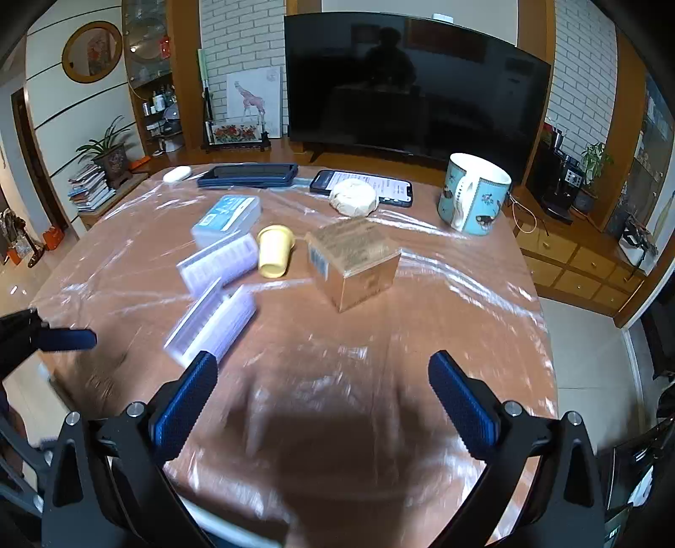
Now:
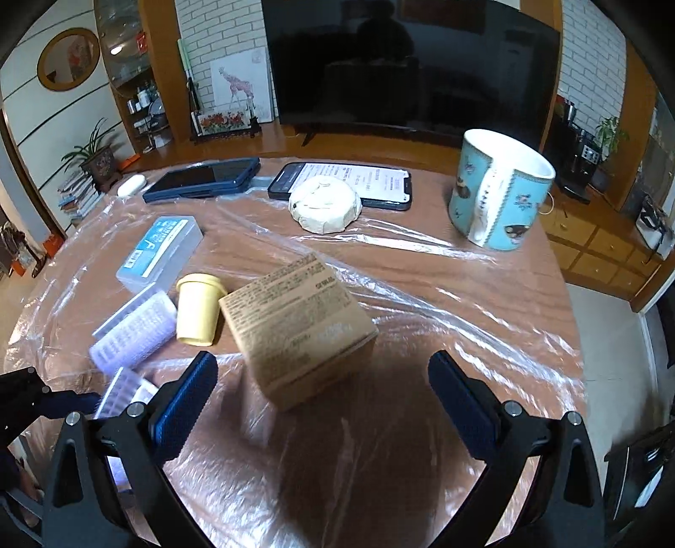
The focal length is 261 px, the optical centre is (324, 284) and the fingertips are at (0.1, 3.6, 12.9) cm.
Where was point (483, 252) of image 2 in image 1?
[462, 234]
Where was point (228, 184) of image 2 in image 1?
[277, 179]
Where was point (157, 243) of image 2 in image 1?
[230, 210]
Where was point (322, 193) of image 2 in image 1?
[354, 189]
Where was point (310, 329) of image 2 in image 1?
[366, 246]
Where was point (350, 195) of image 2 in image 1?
[373, 192]
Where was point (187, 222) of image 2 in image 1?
[254, 199]
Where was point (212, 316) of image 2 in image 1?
[286, 255]
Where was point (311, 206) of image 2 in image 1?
[348, 196]
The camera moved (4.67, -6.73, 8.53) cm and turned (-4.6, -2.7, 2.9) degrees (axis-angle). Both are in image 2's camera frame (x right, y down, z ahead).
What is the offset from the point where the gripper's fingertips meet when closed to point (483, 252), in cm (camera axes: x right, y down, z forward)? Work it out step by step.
Match in image 1: (462, 234)
Lens distortion: too large to triangulate
Depth ~ 19.4 cm
Right of the camera ~ 13.8 cm
Down from the camera ~ -2.7 cm
From the fingertips = (right, down, depth) - fingertips = (13.8, -2.7, 19.4) - (0.1, 3.6, 12.9) = (13.7, -6.3, 6.5) cm
Is that point where the fingertips would close? no
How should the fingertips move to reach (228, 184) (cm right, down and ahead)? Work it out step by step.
Match in image 1: (277, 179)
Lens distortion: too large to triangulate
Depth ~ 25.8 cm
Right of the camera ~ -10.5 cm
Down from the camera ~ -10.9 cm
From the fingertips = (right, down, depth) - fingertips = (-10.5, -10.9, 25.8) - (0.1, 3.6, 12.9) = (-10.6, -14.5, 12.9) cm
Is that point where the fingertips would close? no
